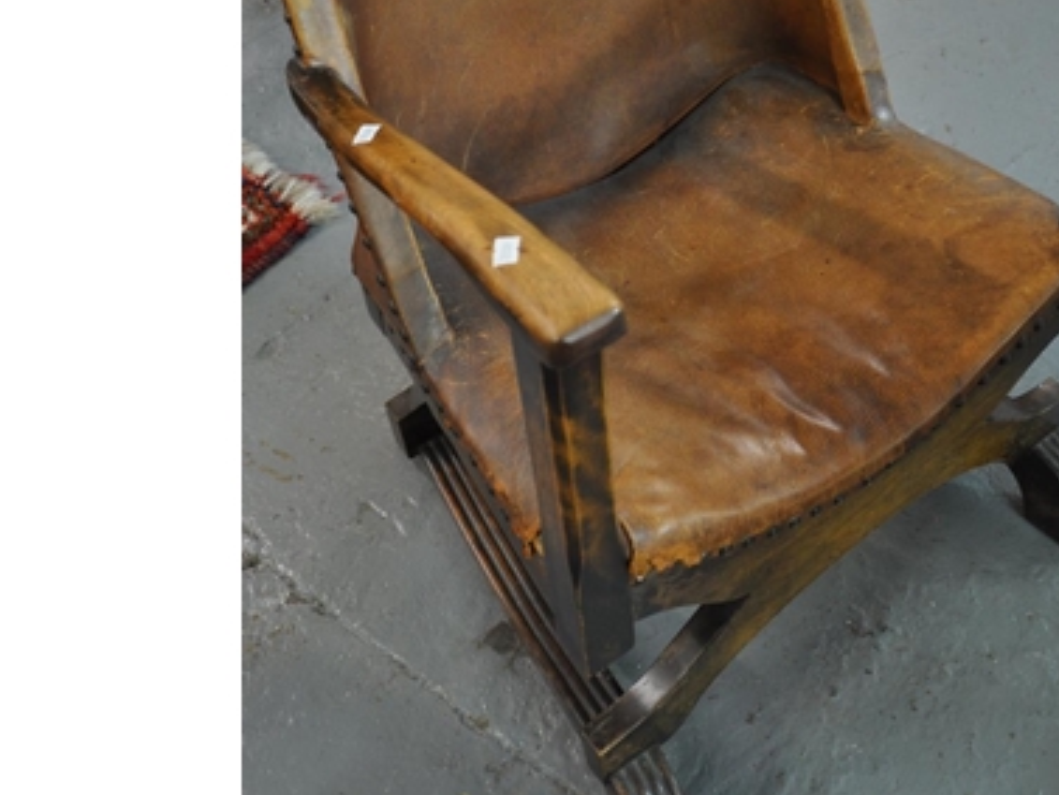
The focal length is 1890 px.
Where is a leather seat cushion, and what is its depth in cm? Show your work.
Position in the image: (768, 316)
Opposite edges: (476, 450), (1032, 192)
Size in pixels = sqrt((1032 - 476)^2 + (450 - 192)^2) = 613 px
True size: about 50.4 cm
Distance = focal length * true size / size in pixels = 1890 * 50.4 / 613 = 155.4 cm
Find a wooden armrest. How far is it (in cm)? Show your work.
Position in the image: (467, 226)
Opposite edges: (287, 68), (608, 344)
Size in pixels = sqrt((608 - 287)^2 + (344 - 68)^2) = 423 px
True size: about 28.1 cm
Distance = focal length * true size / size in pixels = 1890 * 28.1 / 423 = 125.6 cm
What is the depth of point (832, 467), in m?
1.440
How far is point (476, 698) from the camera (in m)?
1.714
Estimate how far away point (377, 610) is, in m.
1.786
